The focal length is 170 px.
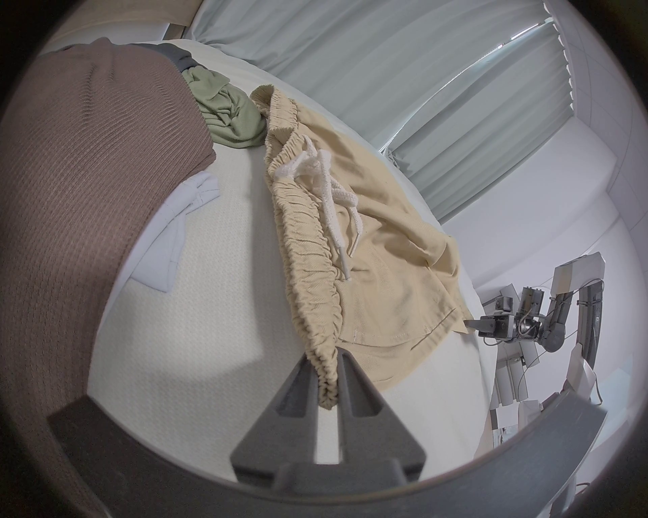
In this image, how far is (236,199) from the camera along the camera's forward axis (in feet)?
0.372

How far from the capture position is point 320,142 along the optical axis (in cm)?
15.8

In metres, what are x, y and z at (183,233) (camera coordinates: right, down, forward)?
(-0.074, -0.014, 0.076)

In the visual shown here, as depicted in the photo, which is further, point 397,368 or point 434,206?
point 434,206

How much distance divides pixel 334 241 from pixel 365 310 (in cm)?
5.3

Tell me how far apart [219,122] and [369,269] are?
0.642 ft

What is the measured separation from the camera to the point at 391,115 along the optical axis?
91.5 cm

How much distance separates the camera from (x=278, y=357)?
0.078 metres

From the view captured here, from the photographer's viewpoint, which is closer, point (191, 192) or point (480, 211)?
point (191, 192)

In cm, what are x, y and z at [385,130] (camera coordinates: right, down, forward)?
(43.0, -89.9, 101.0)

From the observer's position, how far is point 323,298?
83 millimetres

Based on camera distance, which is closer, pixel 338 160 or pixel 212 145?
pixel 212 145

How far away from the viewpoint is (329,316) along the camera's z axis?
0.082m

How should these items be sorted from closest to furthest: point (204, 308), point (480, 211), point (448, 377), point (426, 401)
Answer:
point (204, 308), point (426, 401), point (448, 377), point (480, 211)

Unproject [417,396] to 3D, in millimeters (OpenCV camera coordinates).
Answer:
(85, 124, 120)

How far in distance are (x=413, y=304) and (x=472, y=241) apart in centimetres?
220.0

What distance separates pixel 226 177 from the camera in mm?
117

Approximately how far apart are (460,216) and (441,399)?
7.486ft

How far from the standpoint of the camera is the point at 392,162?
1.228 metres

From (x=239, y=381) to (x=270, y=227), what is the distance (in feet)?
0.314

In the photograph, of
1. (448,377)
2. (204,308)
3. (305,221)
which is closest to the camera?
(204,308)

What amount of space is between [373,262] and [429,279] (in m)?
0.124

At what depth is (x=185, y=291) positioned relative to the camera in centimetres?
6.6
